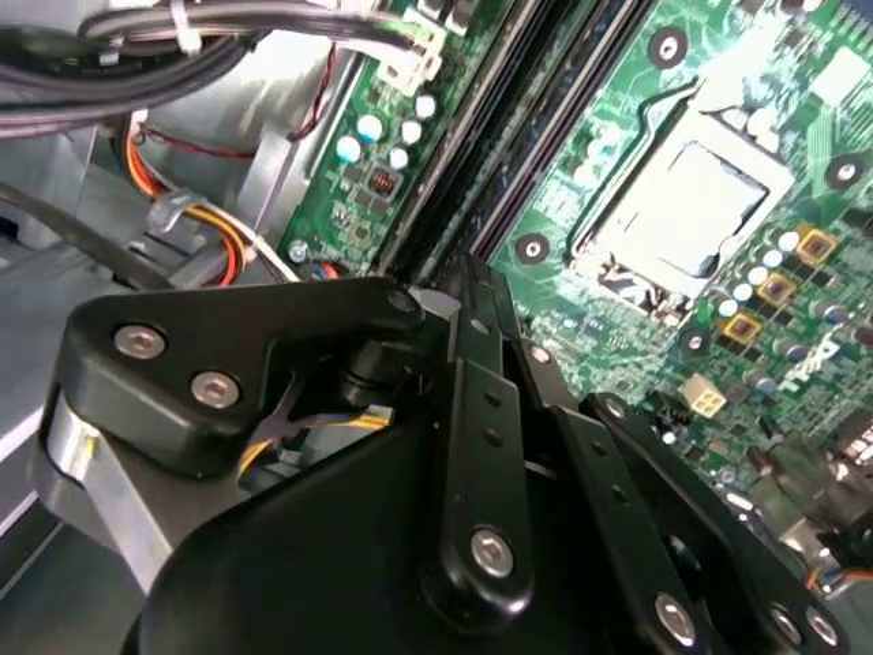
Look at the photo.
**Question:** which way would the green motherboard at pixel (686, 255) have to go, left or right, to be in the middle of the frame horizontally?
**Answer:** Left

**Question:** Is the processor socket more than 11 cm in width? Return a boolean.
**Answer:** False

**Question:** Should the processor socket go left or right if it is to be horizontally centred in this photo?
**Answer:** Left

